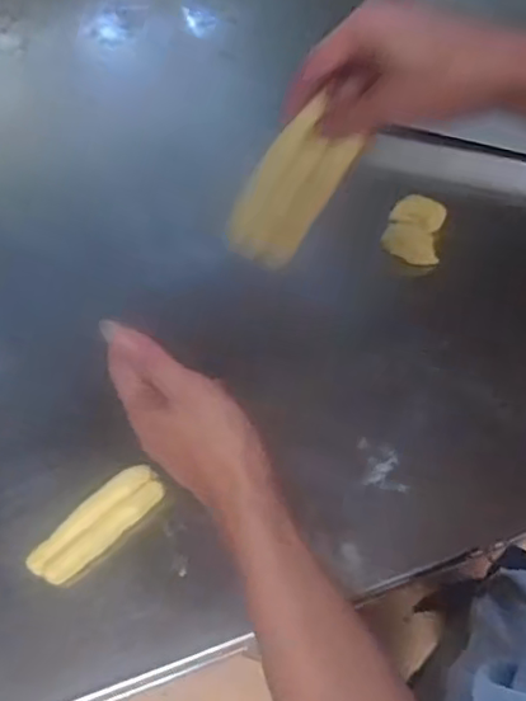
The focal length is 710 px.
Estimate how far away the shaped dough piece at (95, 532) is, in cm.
52.5
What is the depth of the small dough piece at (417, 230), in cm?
65.9
